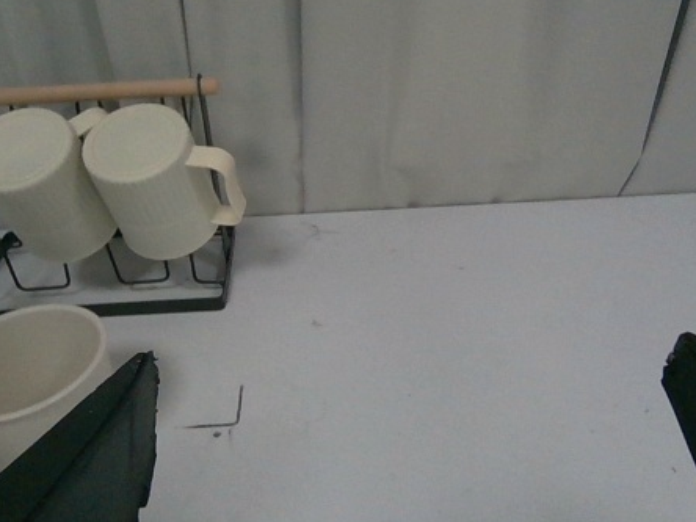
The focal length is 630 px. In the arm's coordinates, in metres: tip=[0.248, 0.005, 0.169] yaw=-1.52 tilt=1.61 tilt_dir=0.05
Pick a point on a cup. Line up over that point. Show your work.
Cup: pixel (149, 170)
Where the gripper would land: below the picture
Gap right in the picture ≈ -0.135 m
Gap up in the picture ≈ 0.302 m
Picture right, in the arm's axes = (cos(yaw), sin(yaw)) = (cos(-1.52), sin(-1.52)) = (0.051, -0.999)
Picture up, in the arm's axes = (-sin(yaw), cos(yaw)) = (0.999, 0.051)
Move = gap right × picture right + gap up × picture up = -0.135 × (0.051, -0.999) + 0.302 × (0.999, 0.051) = (0.295, 0.150) m
Goal = tip + move = (0.248, 0.005) + (0.295, 0.150) = (0.543, 0.155) m
Distance to move = √(0.295² + 0.150²) = 0.331 m
Lined up before moving (within 0.02 m)? 0.331 ≥ 0.02, so no
